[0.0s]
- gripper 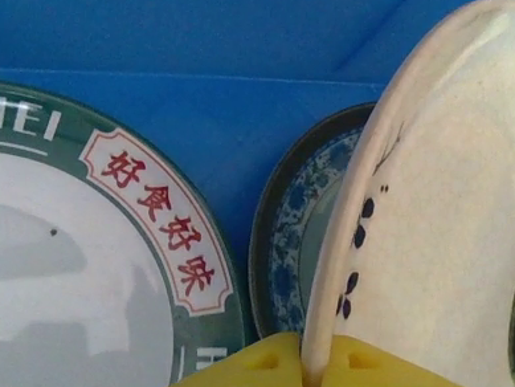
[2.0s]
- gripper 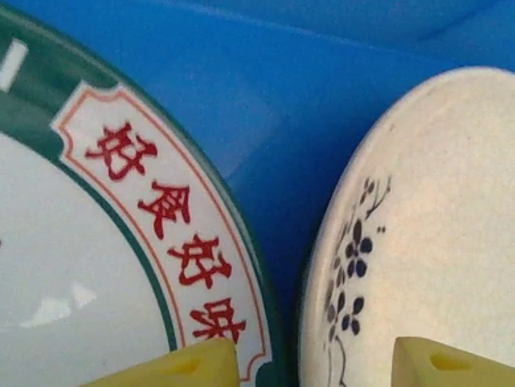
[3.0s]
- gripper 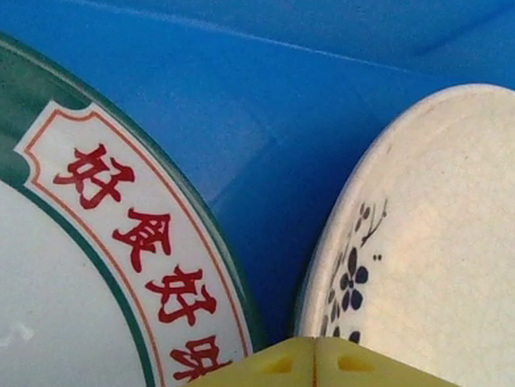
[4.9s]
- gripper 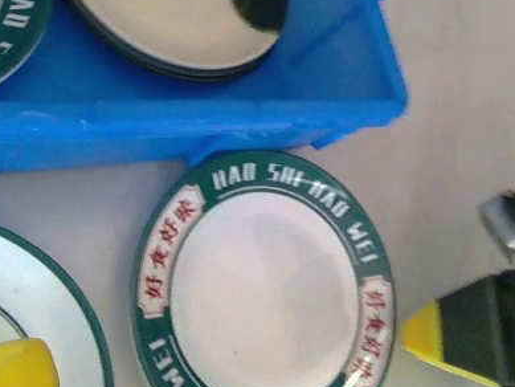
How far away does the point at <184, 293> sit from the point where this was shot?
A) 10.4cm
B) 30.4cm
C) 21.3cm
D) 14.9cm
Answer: B
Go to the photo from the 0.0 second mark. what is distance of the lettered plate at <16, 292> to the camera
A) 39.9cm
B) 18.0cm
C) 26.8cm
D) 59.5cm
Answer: B
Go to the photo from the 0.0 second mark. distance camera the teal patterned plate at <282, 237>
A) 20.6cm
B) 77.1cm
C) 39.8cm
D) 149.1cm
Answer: A
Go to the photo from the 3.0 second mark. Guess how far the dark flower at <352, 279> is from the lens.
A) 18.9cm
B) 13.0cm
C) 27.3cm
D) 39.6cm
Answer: B
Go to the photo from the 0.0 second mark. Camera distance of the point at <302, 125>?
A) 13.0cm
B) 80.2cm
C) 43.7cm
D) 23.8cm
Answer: D
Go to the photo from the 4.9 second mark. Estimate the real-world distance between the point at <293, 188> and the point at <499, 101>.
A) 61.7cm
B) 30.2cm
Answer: B
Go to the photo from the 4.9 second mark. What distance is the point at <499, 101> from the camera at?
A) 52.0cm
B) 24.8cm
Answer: A
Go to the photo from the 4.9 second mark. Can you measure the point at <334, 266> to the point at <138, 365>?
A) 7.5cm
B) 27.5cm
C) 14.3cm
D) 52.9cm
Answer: C
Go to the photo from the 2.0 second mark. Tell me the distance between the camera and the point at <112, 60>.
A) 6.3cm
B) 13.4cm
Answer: B
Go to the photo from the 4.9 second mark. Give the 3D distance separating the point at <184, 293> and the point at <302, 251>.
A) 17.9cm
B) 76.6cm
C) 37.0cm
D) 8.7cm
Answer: D
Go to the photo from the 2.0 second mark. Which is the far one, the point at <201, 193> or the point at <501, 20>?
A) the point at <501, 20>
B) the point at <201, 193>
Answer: A
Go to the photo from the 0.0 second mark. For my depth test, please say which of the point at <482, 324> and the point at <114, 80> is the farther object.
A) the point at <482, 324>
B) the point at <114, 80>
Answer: B
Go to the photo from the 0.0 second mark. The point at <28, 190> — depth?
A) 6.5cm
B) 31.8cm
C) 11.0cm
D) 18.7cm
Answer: D
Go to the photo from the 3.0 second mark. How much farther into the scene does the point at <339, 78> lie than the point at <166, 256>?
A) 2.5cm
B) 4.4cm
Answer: B
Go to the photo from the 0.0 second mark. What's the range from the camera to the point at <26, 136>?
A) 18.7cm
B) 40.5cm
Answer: A
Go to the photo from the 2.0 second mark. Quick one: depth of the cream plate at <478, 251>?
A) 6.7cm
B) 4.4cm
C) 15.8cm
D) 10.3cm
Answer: C
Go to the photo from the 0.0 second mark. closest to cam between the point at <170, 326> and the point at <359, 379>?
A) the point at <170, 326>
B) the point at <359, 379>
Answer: B
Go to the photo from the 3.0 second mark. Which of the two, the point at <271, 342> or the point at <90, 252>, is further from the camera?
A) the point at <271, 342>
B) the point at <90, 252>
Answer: A
